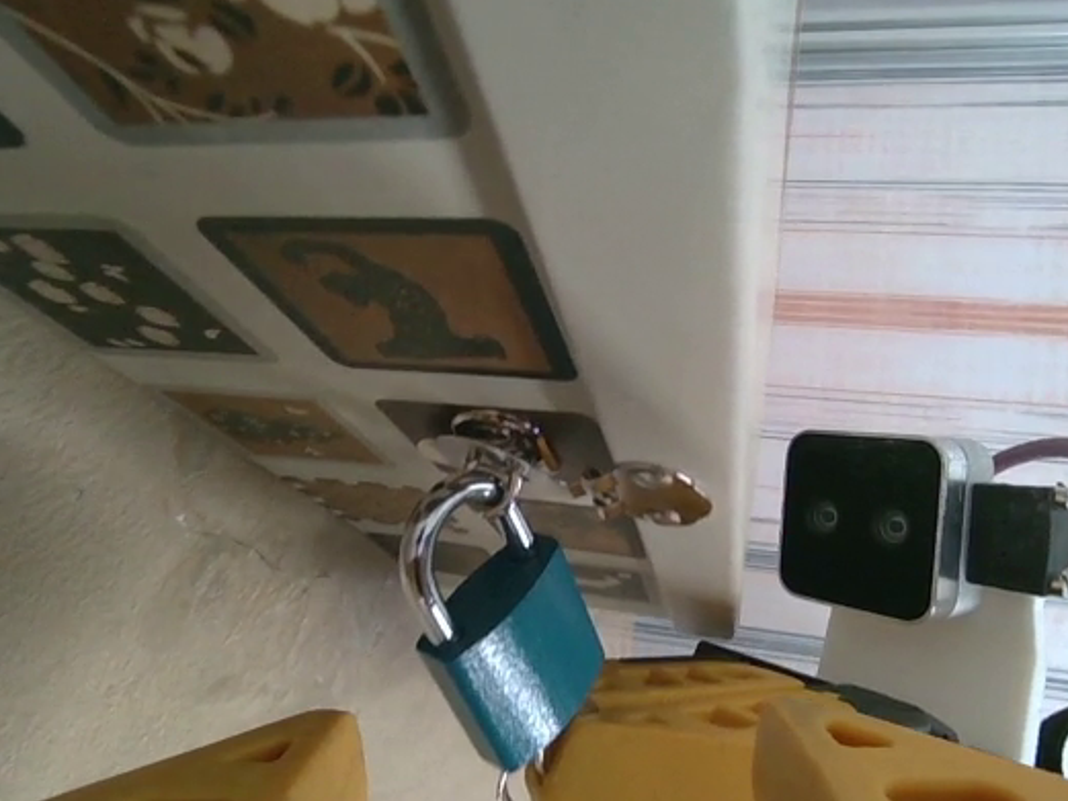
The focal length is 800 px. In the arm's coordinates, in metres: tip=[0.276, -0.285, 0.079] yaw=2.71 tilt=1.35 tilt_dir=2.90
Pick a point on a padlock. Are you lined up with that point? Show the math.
Padlock: pixel (509, 648)
Spot straight below the gripper: (88, 668)
Offset right in the picture ≈ 0.012 m
Offset up in the picture ≈ 0.005 m
Picture right, in the arm's axes = (cos(yaw), sin(yaw)) = (cos(2.71), sin(2.71)) = (-0.908, 0.418)
Picture up, in the arm's axes = (-sin(yaw), cos(yaw)) = (-0.418, -0.908)
Move = offset right × picture right + offset up × picture up = 0.012 × (-0.908, 0.418) + 0.005 × (-0.418, -0.908) = (-0.013, 0.000) m
New position = tip + move = (0.276, -0.285) + (-0.013, 0.000) = (0.263, -0.285) m
Distance to move = √((-0.013)² + 0.000²) = 0.013 m
Lined up (within 0.02 m)? 0.013 < 0.02, so yes
